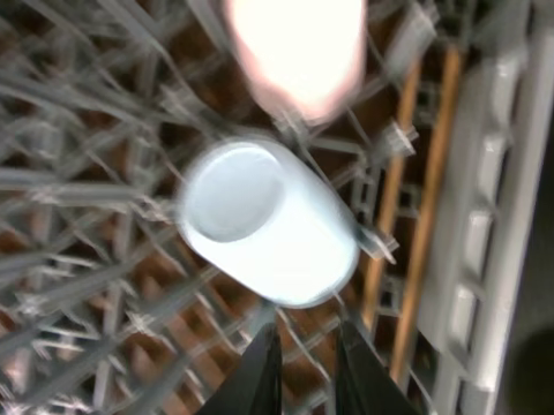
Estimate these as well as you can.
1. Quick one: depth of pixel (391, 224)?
~23.5 centimetres
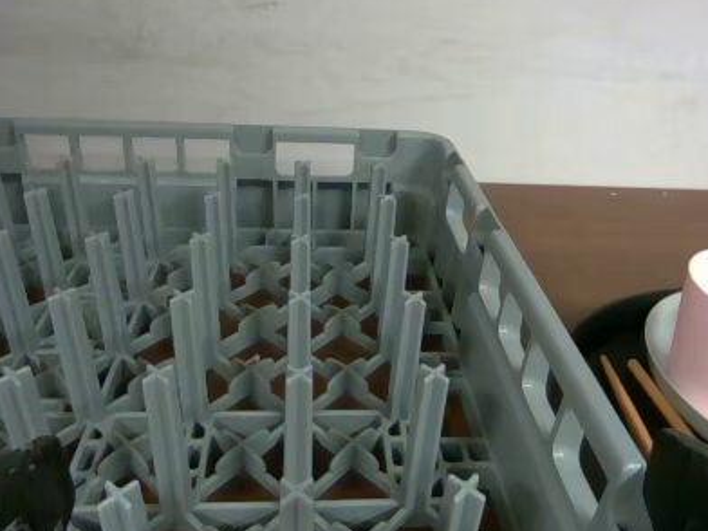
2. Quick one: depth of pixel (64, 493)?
~9.5 centimetres
